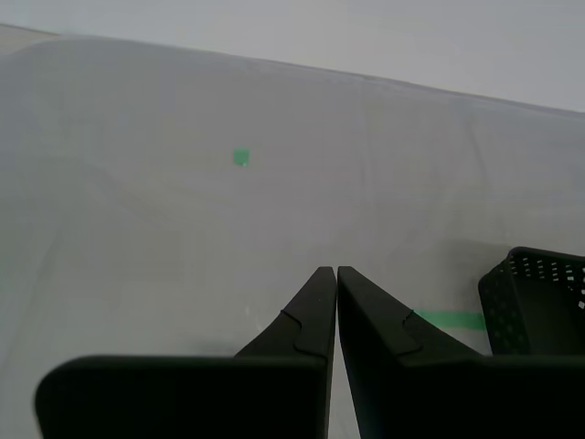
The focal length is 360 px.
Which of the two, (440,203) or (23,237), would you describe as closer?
(23,237)

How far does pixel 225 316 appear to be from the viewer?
0.329 m

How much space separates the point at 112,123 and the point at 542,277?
531 mm

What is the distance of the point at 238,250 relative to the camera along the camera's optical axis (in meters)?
0.368

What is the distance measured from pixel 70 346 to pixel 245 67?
0.418 m

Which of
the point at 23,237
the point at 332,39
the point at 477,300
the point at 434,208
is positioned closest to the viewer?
the point at 23,237

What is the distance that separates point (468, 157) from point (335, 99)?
0.687ft

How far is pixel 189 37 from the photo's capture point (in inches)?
19.75

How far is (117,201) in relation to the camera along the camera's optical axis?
1.223ft

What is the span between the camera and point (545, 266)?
1.277 ft

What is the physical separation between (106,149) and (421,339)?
0.433m

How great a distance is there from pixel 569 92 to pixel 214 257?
61.7 cm

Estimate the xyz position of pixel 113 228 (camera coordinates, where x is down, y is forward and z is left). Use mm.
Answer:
(5, 357, 186)

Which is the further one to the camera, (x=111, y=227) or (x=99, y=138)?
(x=99, y=138)

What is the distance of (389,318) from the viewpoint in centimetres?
7.0

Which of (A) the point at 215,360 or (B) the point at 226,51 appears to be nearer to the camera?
(A) the point at 215,360

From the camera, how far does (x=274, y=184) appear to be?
422 millimetres

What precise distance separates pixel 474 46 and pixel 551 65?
0.131m

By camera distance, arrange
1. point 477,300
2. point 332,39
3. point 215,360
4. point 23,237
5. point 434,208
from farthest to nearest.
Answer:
point 332,39 > point 434,208 > point 477,300 > point 23,237 > point 215,360

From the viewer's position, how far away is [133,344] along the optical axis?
303mm

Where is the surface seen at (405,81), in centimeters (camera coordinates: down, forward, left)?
(-22.2, 56.3, -16.6)

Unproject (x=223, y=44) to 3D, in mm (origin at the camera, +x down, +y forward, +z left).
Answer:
(-256, 512, 109)

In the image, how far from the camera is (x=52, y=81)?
0.447 meters
